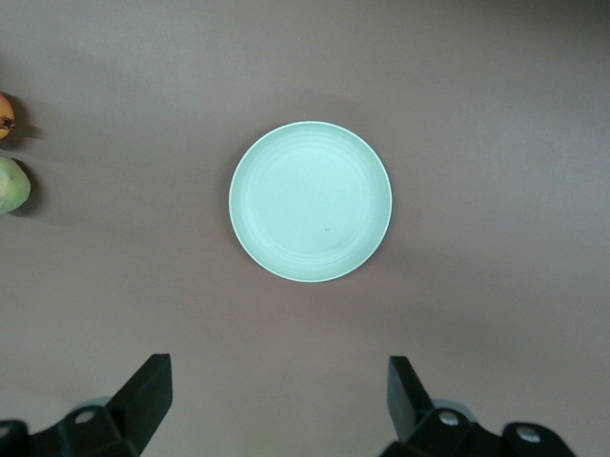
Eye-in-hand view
Find the distance between point 424,326 and the camera. No need to be exact. Spell it out. Answer: Fifty-seven centimetres.
is point 59,58 closer than 20 centimetres to the camera
Return a boolean. Answer: False
Checking: how far is the green plate seen at 309,202 from point 387,37? No need to be exact. Spell it out. Answer: Twenty-four centimetres.
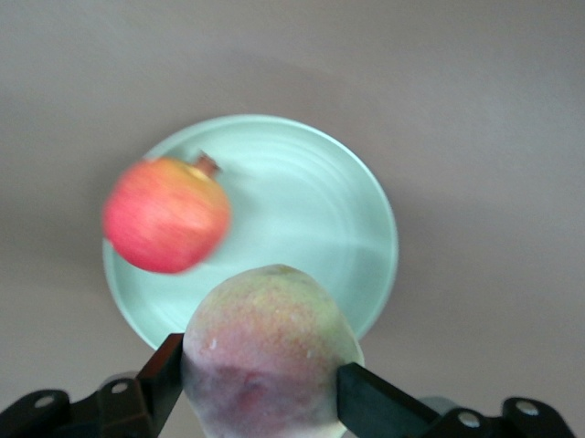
Find the distance between the peach seen at 271,360 and the camera. No need to be exact. Spell it out. Answer: Twelve centimetres.
is point 51,200 closer than 10 centimetres to the camera
Return a boolean. Answer: False
Checking: how far is point 51,200 from the peach seen at 271,360? No need to be exact. Spell it out. Answer: Twenty-four centimetres.
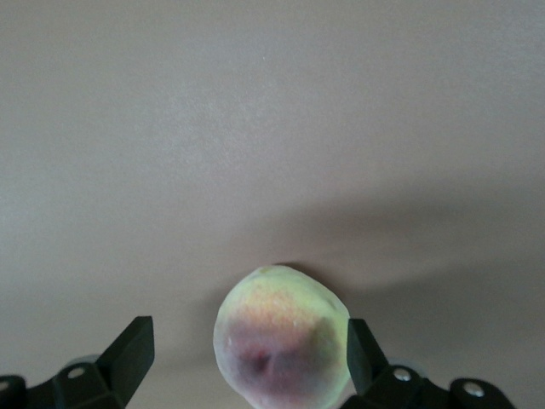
Find the distance between the peach seen at 281,336 and the camera. No need to be exact. Spell it out. Answer: Sixteen centimetres.
is point 426,263 closer than 10 centimetres to the camera
Return a boolean. Answer: False
Checking: how far is point 411,282 from the peach seen at 281,336? No need to be exact. Spell it out. Answer: Nine centimetres.
